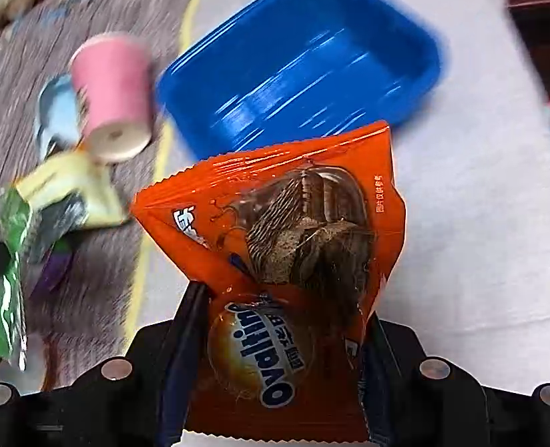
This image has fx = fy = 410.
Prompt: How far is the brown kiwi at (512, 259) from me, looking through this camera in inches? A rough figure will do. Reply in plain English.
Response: This image doesn't seem to have a brown kiwi in it.

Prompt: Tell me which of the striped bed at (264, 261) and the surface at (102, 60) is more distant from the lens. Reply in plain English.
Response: I don't see the striped bed anywhere in the frame.

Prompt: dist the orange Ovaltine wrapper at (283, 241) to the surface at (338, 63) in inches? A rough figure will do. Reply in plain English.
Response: A straight line from the orange Ovaltine wrapper at (283, 241) to the surface at (338, 63) would be 8 inches long.

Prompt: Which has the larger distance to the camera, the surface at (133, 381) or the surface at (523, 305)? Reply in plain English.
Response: Of the surface at (133, 381) and the surface at (523, 305), the one with the larger depth is the surface at (523, 305).

